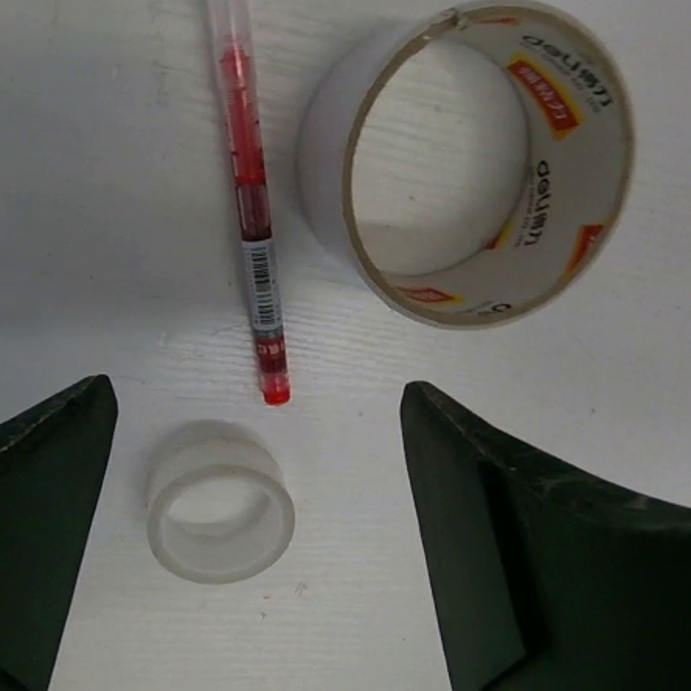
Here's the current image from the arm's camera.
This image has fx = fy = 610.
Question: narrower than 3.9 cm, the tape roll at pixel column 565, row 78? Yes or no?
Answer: no

